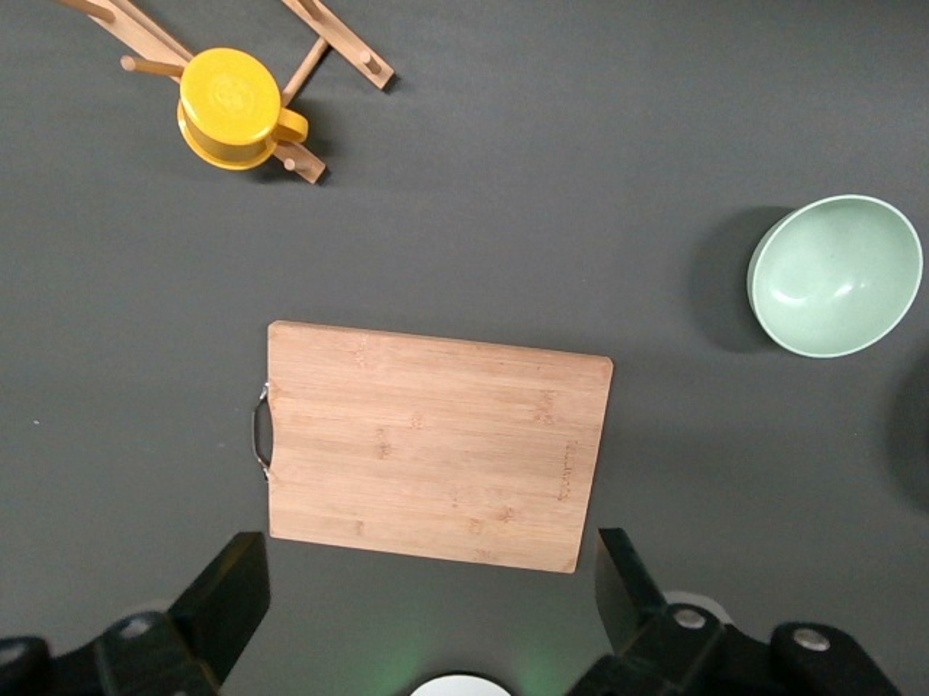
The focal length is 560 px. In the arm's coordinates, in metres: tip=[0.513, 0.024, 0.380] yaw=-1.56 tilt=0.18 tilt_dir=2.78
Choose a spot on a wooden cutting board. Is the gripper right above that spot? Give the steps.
Wooden cutting board: pixel (437, 448)
Going straight down, the gripper lands at: (483, 318)
Offset right in the picture ≈ -0.046 m
Offset up in the picture ≈ -0.130 m
Picture right, in the arm's axes = (cos(yaw), sin(yaw)) = (cos(-1.56), sin(-1.56)) = (0.011, -1.000)
Picture up, in the arm's axes = (-sin(yaw), cos(yaw)) = (1.000, 0.011)
Move = offset right × picture right + offset up × picture up = -0.046 × (0.011, -1.000) + (-0.130) × (1.000, 0.011) = (-0.131, 0.045) m
Target = tip + move = (0.513, 0.024) + (-0.131, 0.045) = (0.382, 0.069) m
Length of the move = √((-0.131)² + 0.045²) = 0.139 m
Lined up (within 0.02 m)? 0.139 ≥ 0.02, so no
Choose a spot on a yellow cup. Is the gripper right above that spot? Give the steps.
Yellow cup: pixel (234, 122)
Going straight down, the gripper lands at: (483, 318)
Offset right in the picture ≈ -0.169 m
Offset up in the picture ≈ 0.164 m
Picture right, in the arm's axes = (cos(yaw), sin(yaw)) = (cos(-1.56), sin(-1.56)) = (0.011, -1.000)
Picture up, in the arm's axes = (-sin(yaw), cos(yaw)) = (1.000, 0.011)
Move = offset right × picture right + offset up × picture up = -0.169 × (0.011, -1.000) + 0.164 × (1.000, 0.011) = (0.162, 0.171) m
Target = tip + move = (0.513, 0.024) + (0.162, 0.171) = (0.675, 0.195) m
Length of the move = √(0.162² + 0.171²) = 0.236 m
Lined up (within 0.02 m)? 0.236 ≥ 0.02, so no
